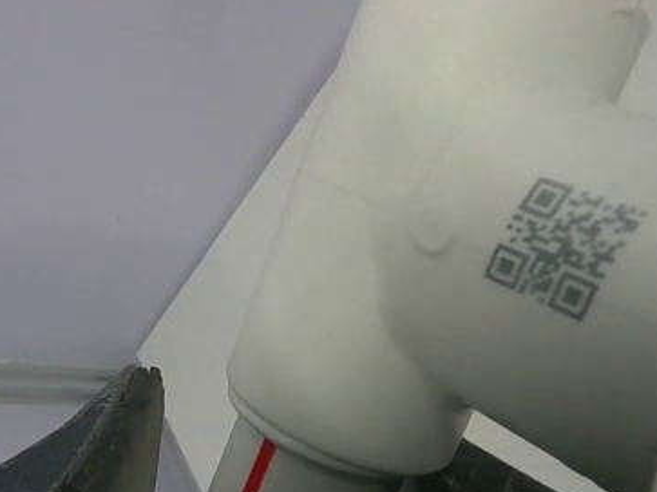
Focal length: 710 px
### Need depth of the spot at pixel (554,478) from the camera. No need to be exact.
45 centimetres.

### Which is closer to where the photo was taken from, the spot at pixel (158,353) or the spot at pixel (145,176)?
The spot at pixel (145,176).

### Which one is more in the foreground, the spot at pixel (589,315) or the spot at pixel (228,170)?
The spot at pixel (589,315).

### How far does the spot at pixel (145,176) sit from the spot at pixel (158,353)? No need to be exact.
22 centimetres.

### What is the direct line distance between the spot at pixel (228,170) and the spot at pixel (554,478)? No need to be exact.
39 centimetres.

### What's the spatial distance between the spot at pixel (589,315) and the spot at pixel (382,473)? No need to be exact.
3 centimetres.

